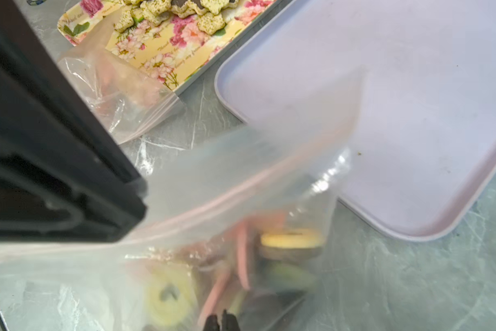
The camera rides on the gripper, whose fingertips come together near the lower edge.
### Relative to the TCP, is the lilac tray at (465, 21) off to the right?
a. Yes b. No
a. Yes

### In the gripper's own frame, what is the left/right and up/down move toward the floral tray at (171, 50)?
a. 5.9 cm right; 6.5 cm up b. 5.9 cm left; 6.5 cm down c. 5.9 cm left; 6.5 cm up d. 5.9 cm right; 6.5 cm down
c. 5.9 cm left; 6.5 cm up

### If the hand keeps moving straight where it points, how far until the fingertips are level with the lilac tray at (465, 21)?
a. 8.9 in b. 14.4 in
a. 8.9 in

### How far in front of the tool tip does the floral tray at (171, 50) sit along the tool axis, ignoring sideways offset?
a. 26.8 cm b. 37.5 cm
a. 26.8 cm

